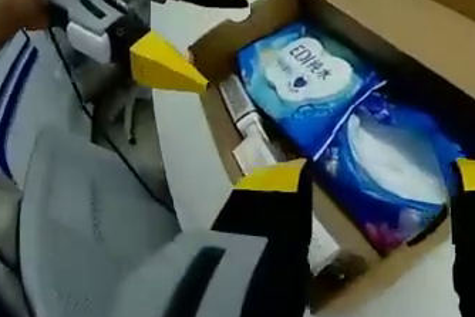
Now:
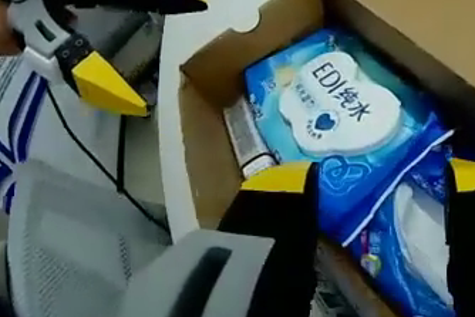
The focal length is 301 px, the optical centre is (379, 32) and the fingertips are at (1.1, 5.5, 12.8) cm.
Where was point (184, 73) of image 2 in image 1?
[192, 52]
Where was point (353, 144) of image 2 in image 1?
[320, 94]
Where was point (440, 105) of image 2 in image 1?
[377, 66]
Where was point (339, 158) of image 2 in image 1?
[310, 105]
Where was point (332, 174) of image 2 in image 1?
[306, 114]
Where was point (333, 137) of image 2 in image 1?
[306, 91]
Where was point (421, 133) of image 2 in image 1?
[365, 83]
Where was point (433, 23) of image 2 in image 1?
[376, 14]
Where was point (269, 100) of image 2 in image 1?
[256, 73]
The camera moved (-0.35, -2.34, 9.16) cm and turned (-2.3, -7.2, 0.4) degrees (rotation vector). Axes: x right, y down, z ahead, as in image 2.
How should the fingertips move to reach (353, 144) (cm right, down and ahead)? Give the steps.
Same point in image 1: (320, 94)
Lens distortion: small
Corrected for the turn = (320, 94) rotated by (2.3, 7.2, -0.4) degrees = (359, 81)
Disparity in y = 81 - 144 = -63 px
Pixels from centre = 81 - 32 = 49 px
Depth = (focal length · move down - pixels from centre · move ahead) / disparity = (301 · (-2.34) - 49 · 9.16) / (-63) = (-704.34 - 448.84) / (-63) = -1153.18 / (-63) = 18.3 cm
Right of the camera ≈ -1.7 cm
Down from the camera ≈ 7.2 cm
Offset = (right, down, depth) - fingertips = (-1.7, 7.2, 18.3) - (1.1, 5.5, 12.8) = (-2.8, 1.7, 5.5) cm
Would closing now pinch that exact spot? no
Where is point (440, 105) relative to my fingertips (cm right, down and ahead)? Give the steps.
Same point in image 1: (377, 66)
Lens distortion: small
Corrected for the turn = (377, 66) rotated by (2.3, 7.2, -0.4) degrees = (415, 54)
Disparity in y = 54 - 105 = -51 px
Pixels from centre = 54 - 32 = 22 px
Depth = (focal length · move down - pixels from centre · move ahead) / disparity = (301 · (-2.34) - 22 · 9.16) / (-51) = (-704.34 - 201.52) / (-51) = -905.86 / (-51) = 17.8 cm
Right of the camera ≈ 3.7 cm
Down from the camera ≈ 4.5 cm
Offset = (right, down, depth) - fingertips = (3.7, 4.5, 17.8) - (1.1, 5.5, 12.8) = (2.6, -1.0, 5.0) cm
Would closing now pinch that exact spot? no
